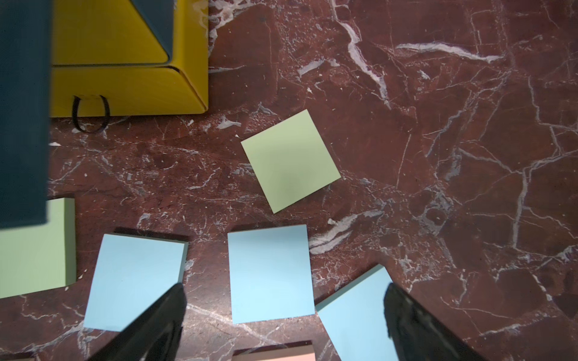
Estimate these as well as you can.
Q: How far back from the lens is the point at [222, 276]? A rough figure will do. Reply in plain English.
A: The point at [222, 276] sits 20 cm from the camera.
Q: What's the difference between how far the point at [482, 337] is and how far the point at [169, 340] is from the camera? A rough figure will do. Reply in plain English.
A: The point at [482, 337] is farther from the camera than the point at [169, 340] by 12 cm.
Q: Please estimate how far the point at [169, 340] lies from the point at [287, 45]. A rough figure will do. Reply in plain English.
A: The estimated distance from the point at [287, 45] to the point at [169, 340] is 26 cm.
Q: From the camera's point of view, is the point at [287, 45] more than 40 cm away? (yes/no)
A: no
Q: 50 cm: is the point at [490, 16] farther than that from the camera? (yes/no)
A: no
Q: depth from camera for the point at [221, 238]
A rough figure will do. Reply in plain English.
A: From the lens, the point at [221, 238] is about 21 cm away.
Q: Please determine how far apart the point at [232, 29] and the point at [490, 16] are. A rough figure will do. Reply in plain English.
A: The distance separating the point at [232, 29] and the point at [490, 16] is roughly 32 cm.
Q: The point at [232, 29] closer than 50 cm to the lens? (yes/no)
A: yes
